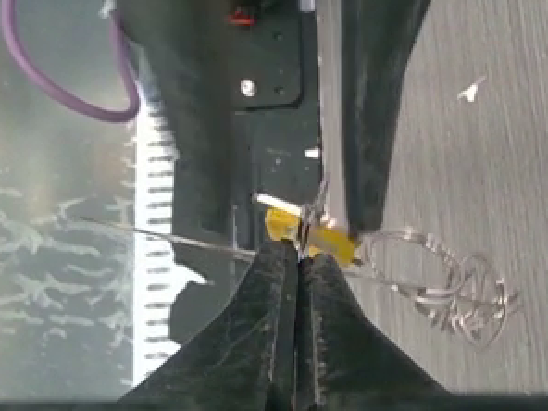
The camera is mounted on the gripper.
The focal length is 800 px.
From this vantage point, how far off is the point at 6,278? 55.8 cm.
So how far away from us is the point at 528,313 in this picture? 48.0 cm.
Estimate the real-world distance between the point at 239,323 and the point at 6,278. 48.8 cm.
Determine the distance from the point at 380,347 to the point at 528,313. 41.3 cm.
